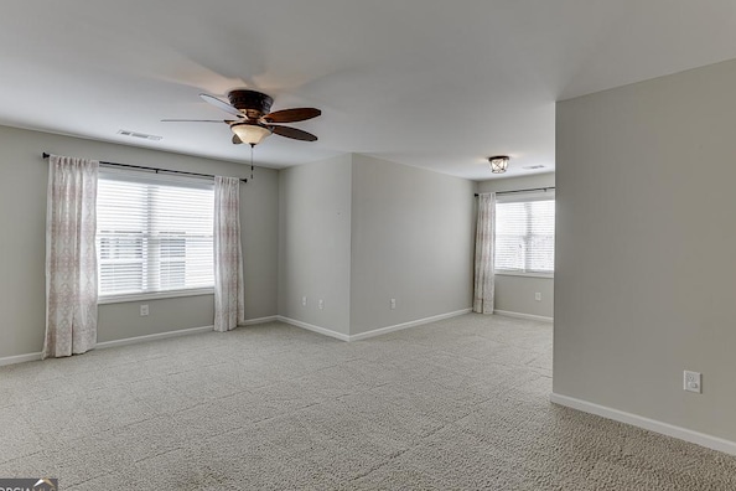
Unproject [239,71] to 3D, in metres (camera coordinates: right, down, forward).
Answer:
(-0.86, -1.18, 2.67)

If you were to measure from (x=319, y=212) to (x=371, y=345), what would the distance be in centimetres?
198

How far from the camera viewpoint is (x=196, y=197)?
5.57 m

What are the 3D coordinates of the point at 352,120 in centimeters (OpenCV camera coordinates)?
(-14, -119, 374)

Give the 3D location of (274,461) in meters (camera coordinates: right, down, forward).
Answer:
(-0.56, 1.29, 2.39)

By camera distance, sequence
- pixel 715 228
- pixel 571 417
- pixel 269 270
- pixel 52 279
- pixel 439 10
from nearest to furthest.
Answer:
pixel 439 10, pixel 715 228, pixel 571 417, pixel 52 279, pixel 269 270

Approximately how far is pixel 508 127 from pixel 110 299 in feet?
16.1

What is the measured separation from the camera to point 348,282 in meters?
5.12

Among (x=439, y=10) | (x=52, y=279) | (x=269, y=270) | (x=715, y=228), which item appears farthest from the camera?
(x=269, y=270)

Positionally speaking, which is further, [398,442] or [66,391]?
[66,391]

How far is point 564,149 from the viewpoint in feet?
10.2

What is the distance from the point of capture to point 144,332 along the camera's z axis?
5.07m

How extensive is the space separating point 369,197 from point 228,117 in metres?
2.20

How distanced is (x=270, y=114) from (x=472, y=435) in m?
2.69

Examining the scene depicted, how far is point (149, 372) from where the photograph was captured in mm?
3951

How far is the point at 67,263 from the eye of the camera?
4.41 meters

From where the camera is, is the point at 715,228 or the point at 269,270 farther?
the point at 269,270

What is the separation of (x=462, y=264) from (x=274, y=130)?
464 centimetres

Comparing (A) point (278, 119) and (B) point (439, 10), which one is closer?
(B) point (439, 10)

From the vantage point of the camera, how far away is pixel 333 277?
17.6ft

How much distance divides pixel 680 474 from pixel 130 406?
3.77m

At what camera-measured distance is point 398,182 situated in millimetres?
5737

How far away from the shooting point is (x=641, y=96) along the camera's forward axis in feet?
9.02
